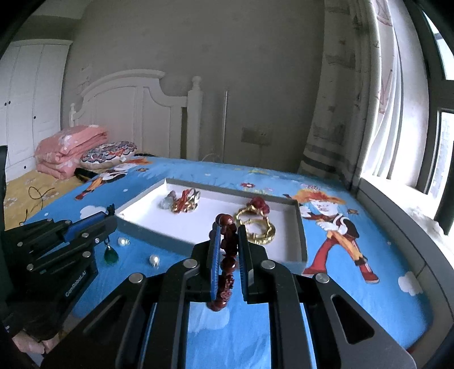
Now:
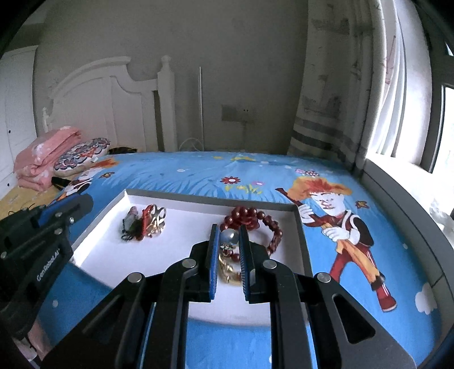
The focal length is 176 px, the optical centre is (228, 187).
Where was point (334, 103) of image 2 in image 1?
[339, 131]
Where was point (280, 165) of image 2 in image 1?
[289, 180]
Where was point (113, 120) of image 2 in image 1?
[141, 128]
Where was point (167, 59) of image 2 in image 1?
[198, 79]
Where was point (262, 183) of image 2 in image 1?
[272, 189]
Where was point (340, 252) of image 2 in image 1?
[329, 237]
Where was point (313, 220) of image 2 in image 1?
[309, 215]
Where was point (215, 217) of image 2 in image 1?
[235, 206]
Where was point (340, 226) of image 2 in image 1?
[331, 222]
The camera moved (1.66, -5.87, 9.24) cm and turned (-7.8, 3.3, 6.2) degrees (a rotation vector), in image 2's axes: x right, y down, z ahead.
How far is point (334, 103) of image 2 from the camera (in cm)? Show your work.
In image 1: (339, 131)
Lens distortion: too large to triangulate
Depth by eye: about 50.9 cm
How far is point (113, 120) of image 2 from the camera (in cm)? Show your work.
In image 1: (141, 128)
Lens distortion: too large to triangulate
Depth by eye: about 90.4 cm
